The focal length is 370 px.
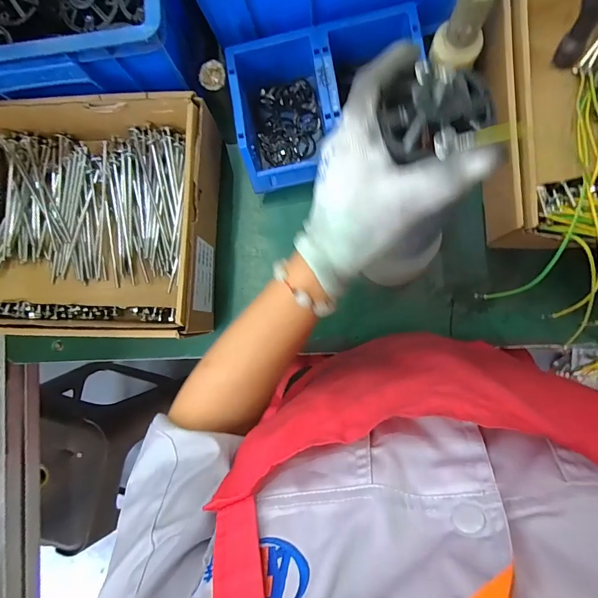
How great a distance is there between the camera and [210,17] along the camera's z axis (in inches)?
15.65

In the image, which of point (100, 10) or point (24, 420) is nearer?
point (100, 10)

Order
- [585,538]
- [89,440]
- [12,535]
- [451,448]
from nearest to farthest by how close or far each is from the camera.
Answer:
[585,538] → [451,448] → [12,535] → [89,440]

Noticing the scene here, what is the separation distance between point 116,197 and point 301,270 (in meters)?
0.307

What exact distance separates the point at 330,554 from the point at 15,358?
53.0 cm

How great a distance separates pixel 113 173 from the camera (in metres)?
0.450

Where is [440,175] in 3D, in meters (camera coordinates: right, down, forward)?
(0.085, -0.074, 0.220)

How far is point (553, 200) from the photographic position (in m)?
0.386

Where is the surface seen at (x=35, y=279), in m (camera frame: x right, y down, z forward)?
(-0.324, -0.023, 0.453)

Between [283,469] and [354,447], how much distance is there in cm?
4.3

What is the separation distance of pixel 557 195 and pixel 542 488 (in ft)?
1.056

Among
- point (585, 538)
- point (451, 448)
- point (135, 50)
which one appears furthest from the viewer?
point (135, 50)

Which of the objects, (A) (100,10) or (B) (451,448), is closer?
(B) (451,448)

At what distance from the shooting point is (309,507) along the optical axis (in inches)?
7.62

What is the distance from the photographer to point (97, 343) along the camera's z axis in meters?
0.519

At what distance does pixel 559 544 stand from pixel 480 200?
1.225 feet

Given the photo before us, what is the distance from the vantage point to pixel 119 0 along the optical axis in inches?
17.36

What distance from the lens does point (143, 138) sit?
0.448 m

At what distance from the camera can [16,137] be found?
466 mm

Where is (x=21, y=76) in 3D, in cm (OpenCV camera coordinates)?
(-29.3, -23.5, 39.0)

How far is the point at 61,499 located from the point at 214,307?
63.0 centimetres

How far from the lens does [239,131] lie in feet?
1.344

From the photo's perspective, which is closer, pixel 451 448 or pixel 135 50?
pixel 451 448
